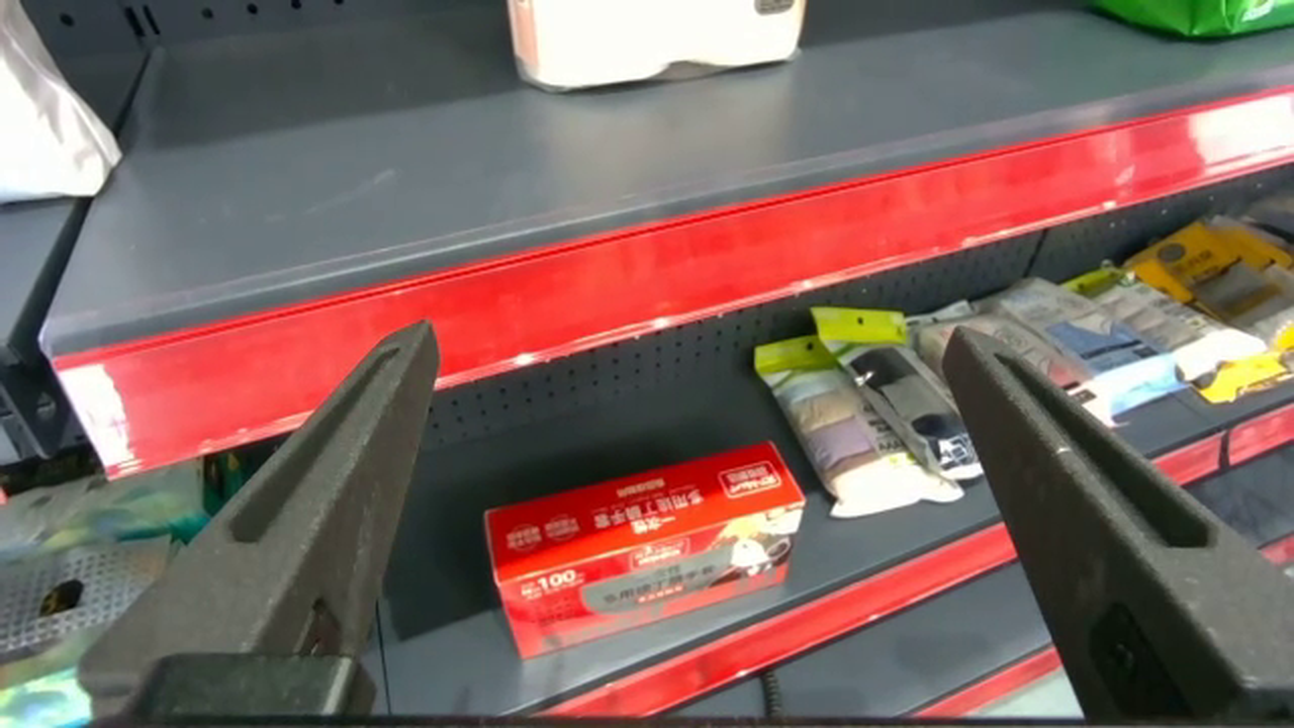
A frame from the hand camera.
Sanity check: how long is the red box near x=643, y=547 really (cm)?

around 24.3 centimeters

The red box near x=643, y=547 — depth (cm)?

around 49.6 centimeters

